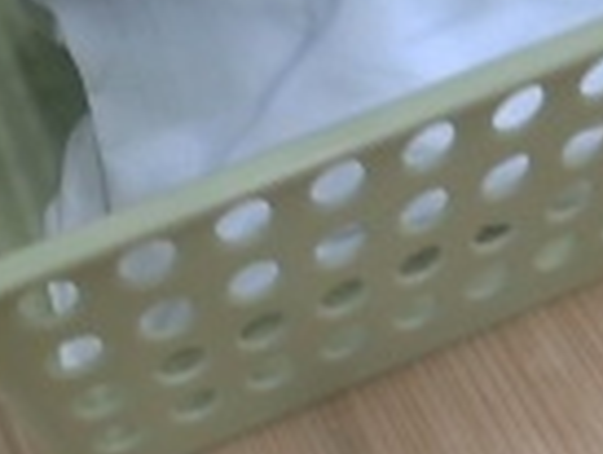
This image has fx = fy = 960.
Prompt: Estimate, in the real 3D scene, the distance from pixel <521, 41> to pixel <68, 112>. Reply in plain English.
Response: The distance from pixel <521, 41> to pixel <68, 112> is 11.7 centimeters.

Prompt: How far from pixel <147, 152> is pixel <393, 121>? Reply in plain English.
Response: The vector from pixel <393, 121> to pixel <147, 152> has a length of 9.4 centimeters.

Prompt: what depth is pixel <147, 152> at
Reply in plain English.
Response: The distance between the lens and pixel <147, 152> is 21.1 centimeters.

Prompt: What's the depth of pixel <521, 41> in this frame? Reply in plain English.
Response: The scene depth at pixel <521, 41> is 22.3 centimeters.

